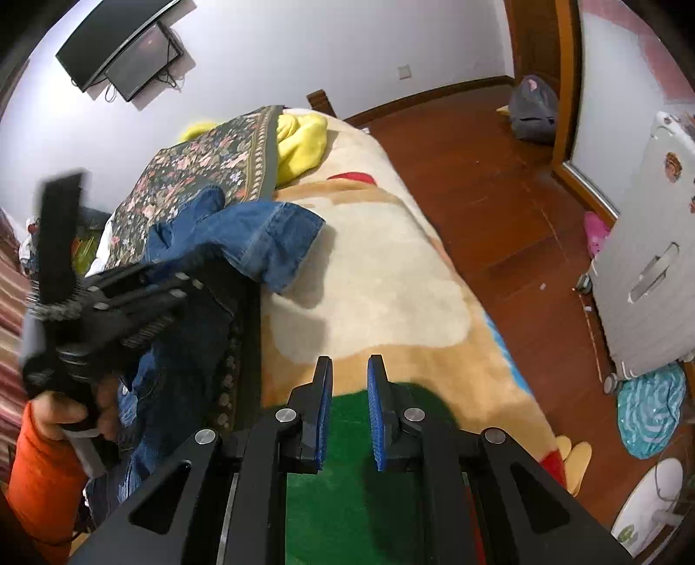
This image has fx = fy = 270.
Measured from the camera, is the spot at (217,447) farther than the blanket @ (391,295)? Write 1 for yes and 0 for no.
Answer:
0
What's the depth to the spot at (418,176) in inches?
Answer:
42.4 inches
What is the Euclidean distance between the blanket @ (391,295) and the spot at (217,447) in inches?
Answer:
7.0 inches
How far does the camera sit from the spot at (135,197) in inches?
Answer:
25.5 inches
